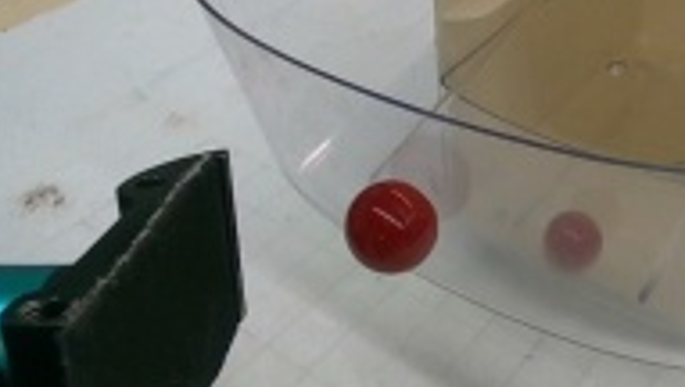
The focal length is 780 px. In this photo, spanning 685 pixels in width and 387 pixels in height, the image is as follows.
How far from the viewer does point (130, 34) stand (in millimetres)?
491

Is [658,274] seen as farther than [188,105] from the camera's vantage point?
No

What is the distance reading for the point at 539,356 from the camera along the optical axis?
26.0cm

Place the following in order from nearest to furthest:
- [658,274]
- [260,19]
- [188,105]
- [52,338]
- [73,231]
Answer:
[52,338]
[658,274]
[260,19]
[73,231]
[188,105]

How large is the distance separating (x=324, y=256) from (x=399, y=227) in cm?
17.6

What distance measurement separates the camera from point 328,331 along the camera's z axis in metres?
0.284

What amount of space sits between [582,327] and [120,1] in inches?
17.92

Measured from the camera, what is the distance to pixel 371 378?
265mm

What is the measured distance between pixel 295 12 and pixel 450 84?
0.214 feet

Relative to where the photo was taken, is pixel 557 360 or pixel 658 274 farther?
pixel 557 360

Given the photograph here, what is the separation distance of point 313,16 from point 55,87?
0.281m

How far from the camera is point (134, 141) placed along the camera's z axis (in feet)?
1.308

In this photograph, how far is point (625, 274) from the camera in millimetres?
130

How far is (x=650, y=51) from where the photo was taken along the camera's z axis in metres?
0.340

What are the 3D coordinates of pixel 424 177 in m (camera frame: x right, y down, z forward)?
(0.015, -0.003, 0.141)

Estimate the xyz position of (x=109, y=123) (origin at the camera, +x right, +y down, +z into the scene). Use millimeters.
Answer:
(-116, -36, 414)

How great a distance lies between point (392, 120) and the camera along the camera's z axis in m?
0.134

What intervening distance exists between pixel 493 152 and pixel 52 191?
0.293 meters

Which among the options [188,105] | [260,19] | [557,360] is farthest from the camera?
[188,105]

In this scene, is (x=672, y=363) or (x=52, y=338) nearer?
(x=52, y=338)

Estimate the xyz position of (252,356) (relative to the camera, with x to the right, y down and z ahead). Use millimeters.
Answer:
(-30, 57, 281)

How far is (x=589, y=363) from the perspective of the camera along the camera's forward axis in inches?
10.00

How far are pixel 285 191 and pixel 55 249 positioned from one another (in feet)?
0.316
